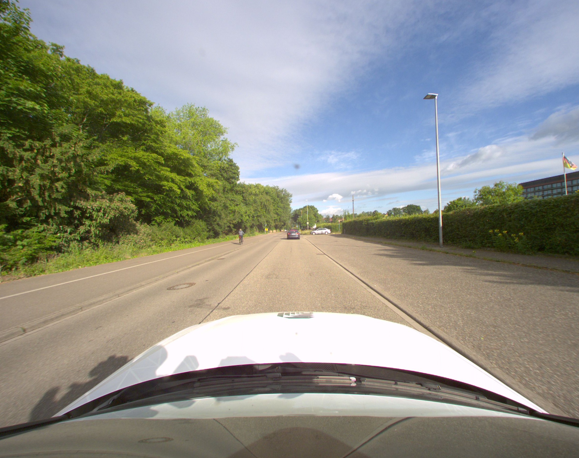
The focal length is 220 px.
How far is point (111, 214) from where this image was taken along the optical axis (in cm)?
1115

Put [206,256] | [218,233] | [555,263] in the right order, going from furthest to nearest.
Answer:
[218,233] > [206,256] > [555,263]

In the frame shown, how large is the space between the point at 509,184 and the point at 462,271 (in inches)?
366

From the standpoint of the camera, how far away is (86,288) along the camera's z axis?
6.44 metres

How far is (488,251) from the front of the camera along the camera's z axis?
9.71 metres

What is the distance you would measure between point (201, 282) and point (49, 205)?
336 inches

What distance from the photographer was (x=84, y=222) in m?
11.1

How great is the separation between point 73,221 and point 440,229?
62.2 feet

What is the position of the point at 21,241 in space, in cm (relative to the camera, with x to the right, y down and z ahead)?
(-1014, 49, 846)

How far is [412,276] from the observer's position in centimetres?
650

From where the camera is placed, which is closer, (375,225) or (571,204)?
(571,204)

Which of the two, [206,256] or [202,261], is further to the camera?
[206,256]

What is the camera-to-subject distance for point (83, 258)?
10.00 meters

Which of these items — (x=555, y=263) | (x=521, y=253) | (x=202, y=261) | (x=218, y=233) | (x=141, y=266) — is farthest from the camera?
(x=218, y=233)

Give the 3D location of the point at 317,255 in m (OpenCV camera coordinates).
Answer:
(1.68, 1.57, 13.14)

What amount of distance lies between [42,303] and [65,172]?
20.8ft

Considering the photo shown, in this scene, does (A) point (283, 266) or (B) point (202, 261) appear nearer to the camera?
(A) point (283, 266)

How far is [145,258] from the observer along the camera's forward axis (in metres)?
13.4

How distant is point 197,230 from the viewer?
22.1 m

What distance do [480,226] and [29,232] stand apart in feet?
63.1

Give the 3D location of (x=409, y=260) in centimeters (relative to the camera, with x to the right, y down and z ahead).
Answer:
(509, 134, 930)

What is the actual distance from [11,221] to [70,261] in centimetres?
263

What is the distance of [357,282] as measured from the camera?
20.5 ft
